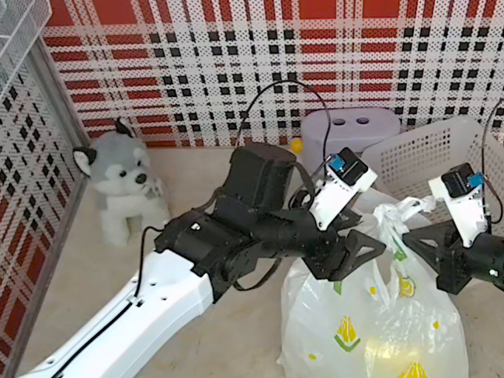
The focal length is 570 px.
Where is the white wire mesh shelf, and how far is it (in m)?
(8, 16), 0.918 m
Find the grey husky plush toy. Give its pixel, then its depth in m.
(133, 196), 1.009 m
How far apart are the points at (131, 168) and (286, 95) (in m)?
0.366
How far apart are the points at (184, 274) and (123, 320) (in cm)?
6.5
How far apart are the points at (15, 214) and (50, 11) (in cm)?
36.0
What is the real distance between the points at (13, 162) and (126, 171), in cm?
22.3
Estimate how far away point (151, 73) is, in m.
1.125
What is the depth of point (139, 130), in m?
1.246
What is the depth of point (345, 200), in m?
0.651
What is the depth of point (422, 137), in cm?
114.2
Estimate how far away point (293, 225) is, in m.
0.640
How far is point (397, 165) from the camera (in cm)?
114.0
